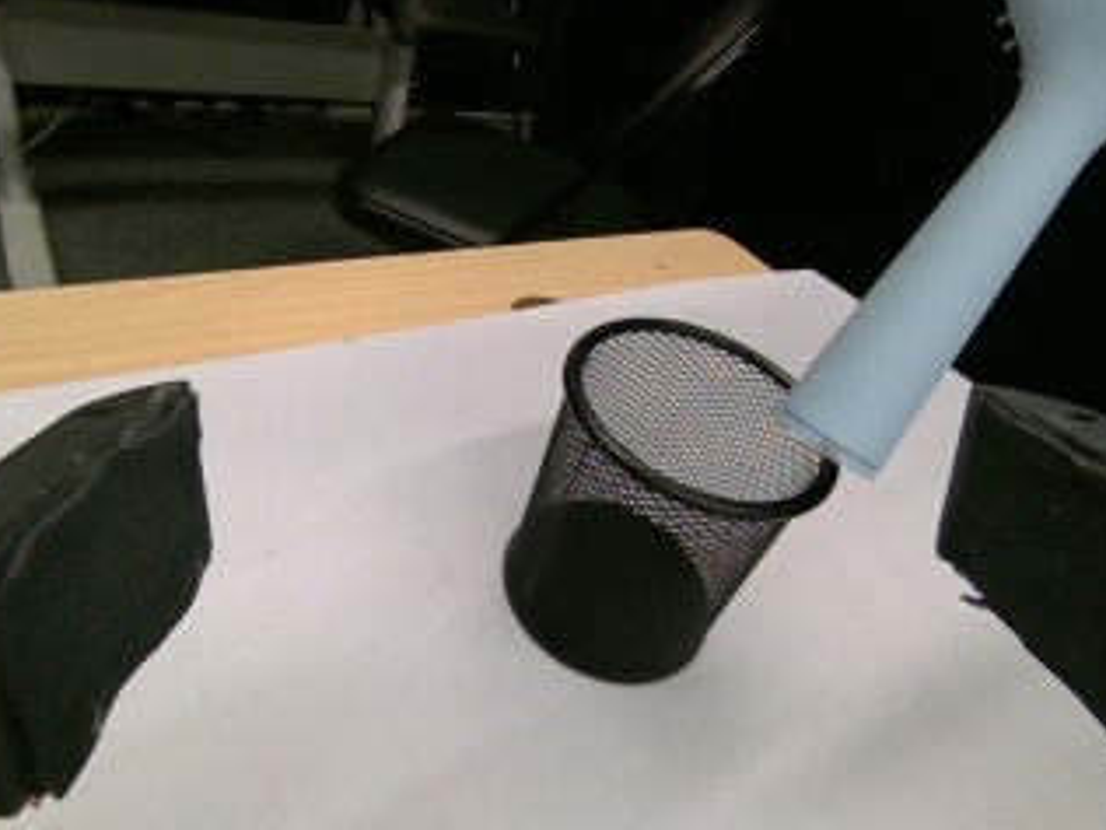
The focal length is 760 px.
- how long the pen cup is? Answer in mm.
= 127
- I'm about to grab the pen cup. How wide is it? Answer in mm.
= 75
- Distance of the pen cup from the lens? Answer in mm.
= 234
